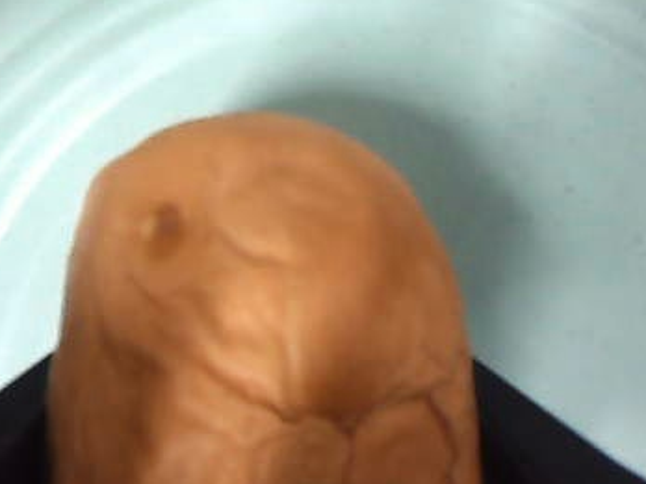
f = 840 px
> Tell me how far into the scene the spot at pixel 440,206 sits, measured from the camera.
13.2 centimetres.
> How far away from the viewer does the spot at pixel 125,251 sit?
8.9 centimetres.
> Checking: how far is the spot at pixel 125,251 from the spot at pixel 418,67?
6.0 centimetres.
> distance camera the spot at pixel 231,171
9.2 centimetres.
> What's the camera depth reading for the spot at pixel 474,125?
13.0 centimetres.
> How far off is the spot at pixel 418,67 from whoever took this picture?
12.9 centimetres.
> How far into the scene is the spot at pixel 206,97, counting from the camera?
13.1 centimetres.
